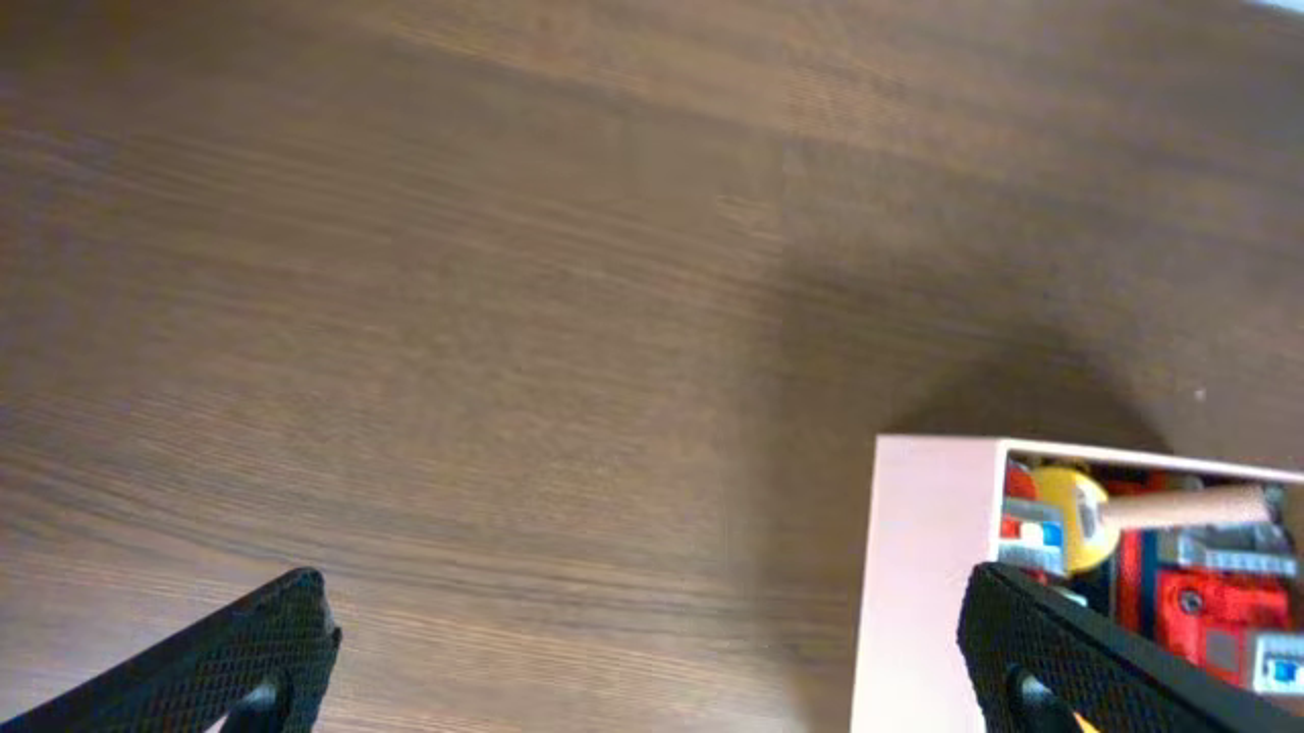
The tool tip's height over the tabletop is 24.0 cm.
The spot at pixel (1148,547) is 4.6 cm above the tabletop.
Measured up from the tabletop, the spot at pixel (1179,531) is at 6.1 cm.
